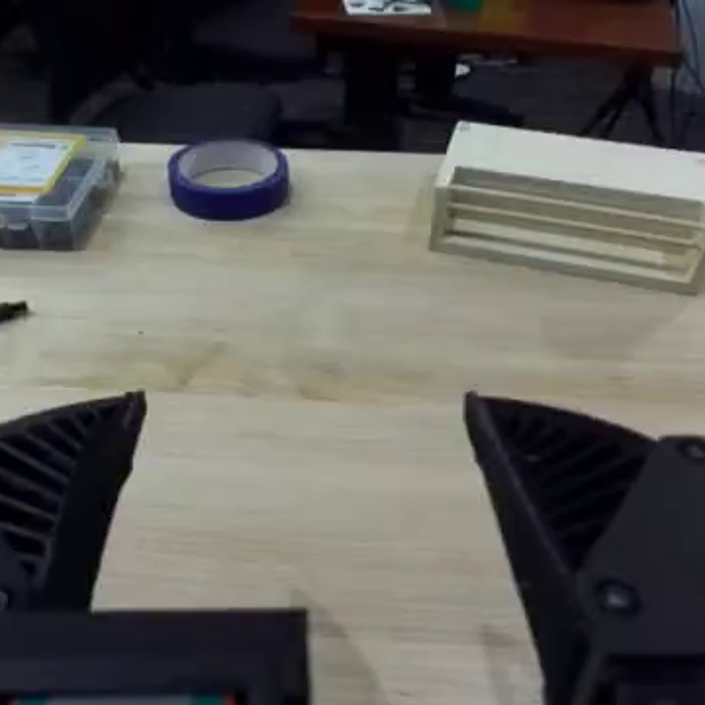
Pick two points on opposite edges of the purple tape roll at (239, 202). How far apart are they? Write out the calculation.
Actual span ≈ 9.2 cm
Edge pixels: (169, 181), (288, 181)
Span in the image = 288 − 169 = 119 px
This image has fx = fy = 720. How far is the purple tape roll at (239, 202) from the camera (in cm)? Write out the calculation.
Depth = focal length × actual span / span in the image = 720 × 9.2 / 119 = 55.7 cm
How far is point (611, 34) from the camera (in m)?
1.256
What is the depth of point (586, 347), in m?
0.443
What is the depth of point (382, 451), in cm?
37.7
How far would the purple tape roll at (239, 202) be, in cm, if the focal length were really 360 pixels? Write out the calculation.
Depth = focal length × actual span / span in the image = 360 × 9.2 / 119 = 27.8 cm
